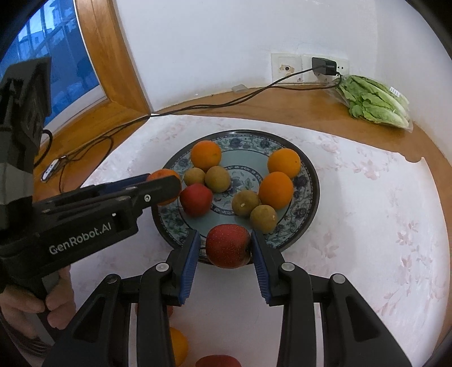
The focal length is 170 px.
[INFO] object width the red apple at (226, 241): 1.1 inches
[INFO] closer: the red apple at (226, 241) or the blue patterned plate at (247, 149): The red apple
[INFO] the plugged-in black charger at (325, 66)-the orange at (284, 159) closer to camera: The orange
